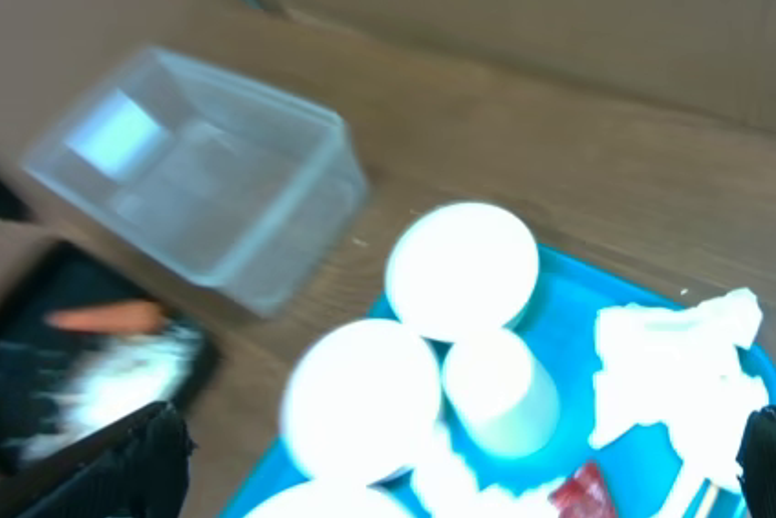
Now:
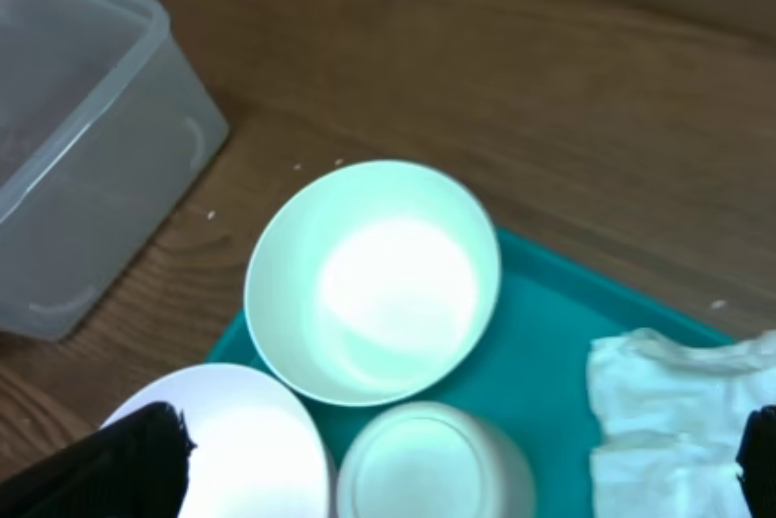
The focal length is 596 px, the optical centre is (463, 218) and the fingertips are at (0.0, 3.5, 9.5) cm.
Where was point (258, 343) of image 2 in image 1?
[394, 307]
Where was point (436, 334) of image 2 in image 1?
[500, 306]
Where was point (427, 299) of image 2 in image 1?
[494, 286]
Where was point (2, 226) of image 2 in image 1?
[253, 248]
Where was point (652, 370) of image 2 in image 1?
[633, 326]
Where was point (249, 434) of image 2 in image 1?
[391, 357]
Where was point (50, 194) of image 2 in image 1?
[281, 227]
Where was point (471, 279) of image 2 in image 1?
[521, 273]
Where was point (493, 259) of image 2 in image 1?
[534, 260]
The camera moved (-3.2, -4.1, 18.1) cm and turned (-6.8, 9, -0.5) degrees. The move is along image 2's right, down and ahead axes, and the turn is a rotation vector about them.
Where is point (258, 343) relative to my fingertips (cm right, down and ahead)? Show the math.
In image 1: (394, 307)
Lens distortion: small
With the camera's turn undone = (394, 307) rotated by (6.8, -9, 0.5) degrees = (297, 236)
Disparity in y = 236 - 343 = -107 px
Pixels from centre = 236 - 218 = 18 px
Depth = (focal length × move down - pixels from centre × move ahead) / disparity = (596 × (-4.1) - 18 × 18.1) / (-107) = (-2443.6 - 325.8) / (-107) = -2769.4 / (-107) = 25.9 cm
Right of the camera = (x - centre x) × depth / focal length = (258 - 463) × 25.9 / 596 = -8.9 cm
Down from the camera = (y - centre y) × depth / focal length = (343 - 218) × 25.9 / 596 = 5.4 cm
Offset = (right, down, depth) - fingertips = (-8.9, 5.4, 25.9) - (0.0, 3.5, 9.5) = (-8.9, 1.9, 16.4) cm
Between the fingers? no
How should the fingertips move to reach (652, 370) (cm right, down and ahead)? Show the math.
In image 1: (633, 326)
Lens distortion: small
With the camera's turn undone = (633, 326) rotated by (6.8, -9, 0.5) degrees = (533, 253)
Disparity in x = 533 - 652 = -119 px
Pixels from centre = 533 - 463 = 70 px
Depth = (focal length × move right - pixels from centre × move ahead) / disparity = (596 × (-3.2) - 70 × 18.1) / (-119) = (-1907.2 - 1267) / (-119) = -3174.2 / (-119) = 26.7 cm
Right of the camera = (x - centre x) × depth / focal length = (652 - 463) × 26.7 / 596 = 8.5 cm
Down from the camera = (y - centre y) × depth / focal length = (370 - 218) × 26.7 / 596 = 6.8 cm
Offset = (right, down, depth) - fingertips = (8.5, 6.8, 26.7) - (0.0, 3.5, 9.5) = (8.5, 3.3, 17.2) cm
Between the fingers? no
